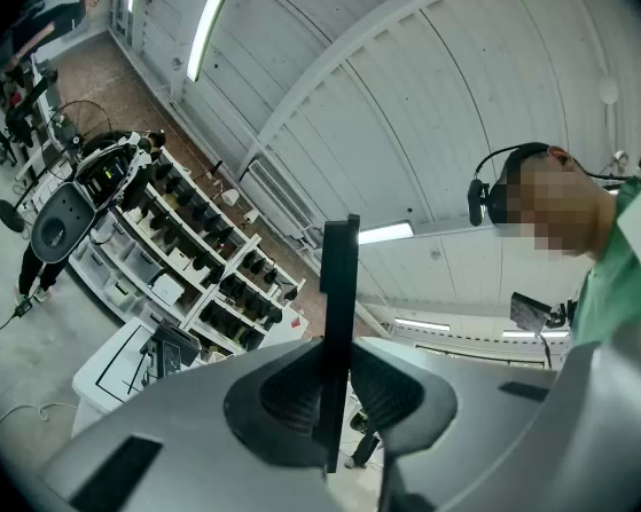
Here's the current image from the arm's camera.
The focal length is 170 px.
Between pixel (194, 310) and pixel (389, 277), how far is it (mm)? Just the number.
3233

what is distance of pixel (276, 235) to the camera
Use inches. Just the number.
134.4

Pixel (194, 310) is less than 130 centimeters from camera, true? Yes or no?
No.

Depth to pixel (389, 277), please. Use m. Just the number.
3.249

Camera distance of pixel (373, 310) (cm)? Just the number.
469.2

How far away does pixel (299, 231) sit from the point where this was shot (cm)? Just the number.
302.5

